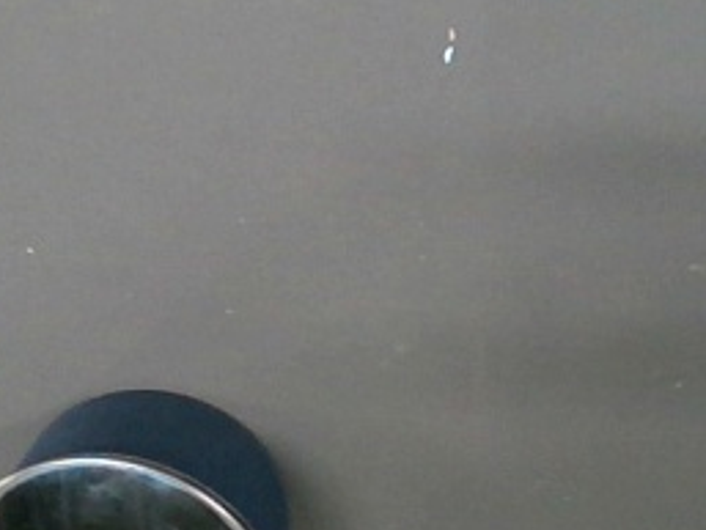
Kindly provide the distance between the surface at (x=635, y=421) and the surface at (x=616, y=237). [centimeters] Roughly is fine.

Approx. 10 cm

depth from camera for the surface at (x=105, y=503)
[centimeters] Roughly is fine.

Approx. 51 cm

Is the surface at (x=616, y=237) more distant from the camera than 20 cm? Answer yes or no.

Yes

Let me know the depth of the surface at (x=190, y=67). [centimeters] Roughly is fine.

Approx. 52 cm

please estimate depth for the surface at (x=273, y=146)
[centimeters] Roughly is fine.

Approx. 53 cm

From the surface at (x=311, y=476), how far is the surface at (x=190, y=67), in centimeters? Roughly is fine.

Approx. 23 cm

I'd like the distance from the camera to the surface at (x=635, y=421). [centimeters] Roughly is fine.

Approx. 57 cm

